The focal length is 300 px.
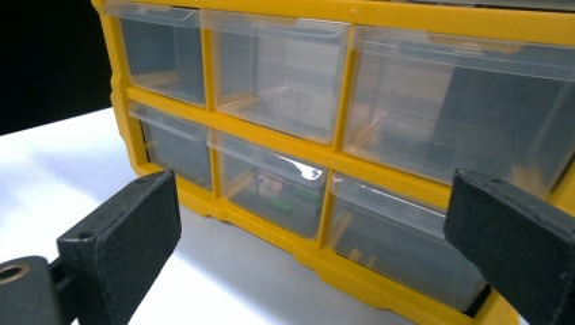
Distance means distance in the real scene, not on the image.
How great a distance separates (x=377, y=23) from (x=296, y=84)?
0.067 meters

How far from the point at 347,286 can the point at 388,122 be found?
138mm

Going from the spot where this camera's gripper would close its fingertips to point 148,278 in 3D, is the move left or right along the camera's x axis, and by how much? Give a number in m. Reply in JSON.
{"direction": "left", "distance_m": 0.046}

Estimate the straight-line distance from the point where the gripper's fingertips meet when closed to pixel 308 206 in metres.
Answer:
0.137

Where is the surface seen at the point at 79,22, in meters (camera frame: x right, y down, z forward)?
(-0.414, -0.280, 0.583)

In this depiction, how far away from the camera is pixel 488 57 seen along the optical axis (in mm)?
138

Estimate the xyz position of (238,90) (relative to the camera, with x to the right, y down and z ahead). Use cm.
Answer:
(-3.9, -5.8, 23.7)

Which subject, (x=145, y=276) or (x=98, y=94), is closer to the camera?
(x=145, y=276)

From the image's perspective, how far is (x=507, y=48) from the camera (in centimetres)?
13.3

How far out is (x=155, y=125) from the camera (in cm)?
30.0

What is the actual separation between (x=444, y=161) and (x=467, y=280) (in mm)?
89

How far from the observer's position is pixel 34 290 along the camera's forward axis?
0.168ft

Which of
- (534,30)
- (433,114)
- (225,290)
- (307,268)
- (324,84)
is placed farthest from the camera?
(307,268)

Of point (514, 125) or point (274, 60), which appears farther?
point (274, 60)

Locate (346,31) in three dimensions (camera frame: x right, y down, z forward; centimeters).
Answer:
(3.4, -7.5, 16.9)

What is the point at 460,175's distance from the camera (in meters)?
0.089

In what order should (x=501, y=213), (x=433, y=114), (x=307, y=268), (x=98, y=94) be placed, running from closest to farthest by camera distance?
(x=501, y=213), (x=433, y=114), (x=307, y=268), (x=98, y=94)

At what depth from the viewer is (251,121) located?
242 millimetres

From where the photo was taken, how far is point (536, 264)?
0.067 m

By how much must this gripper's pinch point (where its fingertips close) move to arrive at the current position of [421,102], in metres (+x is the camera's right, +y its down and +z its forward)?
(0.066, -0.040, 0.052)

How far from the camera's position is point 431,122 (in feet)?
0.542

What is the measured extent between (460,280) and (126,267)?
0.691 feet

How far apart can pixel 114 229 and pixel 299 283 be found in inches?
8.35

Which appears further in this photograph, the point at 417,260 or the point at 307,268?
the point at 307,268

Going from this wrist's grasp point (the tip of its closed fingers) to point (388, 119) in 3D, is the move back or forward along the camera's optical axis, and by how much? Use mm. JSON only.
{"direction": "forward", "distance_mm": 66}

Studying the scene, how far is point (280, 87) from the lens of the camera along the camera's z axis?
21.4cm

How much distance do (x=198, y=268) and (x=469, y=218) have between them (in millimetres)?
231
